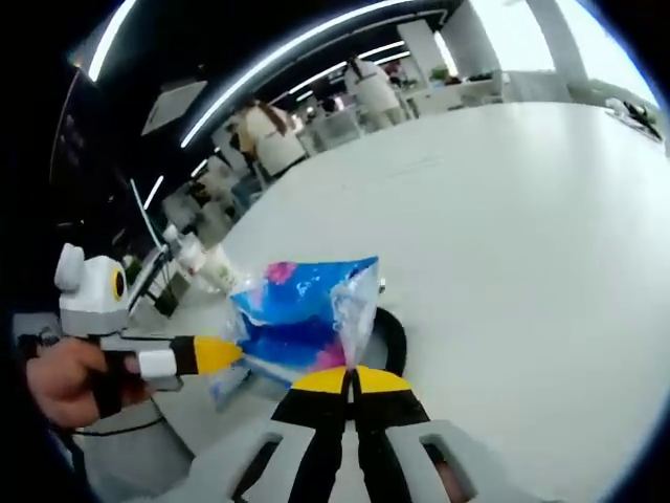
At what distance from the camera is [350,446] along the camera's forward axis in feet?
0.408

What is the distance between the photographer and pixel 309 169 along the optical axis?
2.868ft

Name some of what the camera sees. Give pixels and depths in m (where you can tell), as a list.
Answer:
- black cable coil (391, 337)
- tissue pack (298, 312): 0.154 m

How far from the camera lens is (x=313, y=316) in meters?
0.143

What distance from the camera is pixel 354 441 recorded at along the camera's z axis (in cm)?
12.7

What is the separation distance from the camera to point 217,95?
2745 mm

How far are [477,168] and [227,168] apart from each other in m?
3.559

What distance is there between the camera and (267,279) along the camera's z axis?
7.87 inches

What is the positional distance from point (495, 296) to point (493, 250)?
2.23 inches

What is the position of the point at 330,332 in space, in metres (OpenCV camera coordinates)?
(-0.009, 0.043, 0.130)

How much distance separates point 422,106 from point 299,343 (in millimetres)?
3159

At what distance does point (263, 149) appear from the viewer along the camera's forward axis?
1.514 metres

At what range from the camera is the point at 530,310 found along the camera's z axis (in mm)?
131

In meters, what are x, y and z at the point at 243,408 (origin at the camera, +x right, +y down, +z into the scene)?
(-0.112, 0.162, 0.186)

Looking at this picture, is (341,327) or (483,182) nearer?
(341,327)

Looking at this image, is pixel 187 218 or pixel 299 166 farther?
pixel 187 218

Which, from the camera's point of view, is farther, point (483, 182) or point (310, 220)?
point (310, 220)

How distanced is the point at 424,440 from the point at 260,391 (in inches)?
8.03
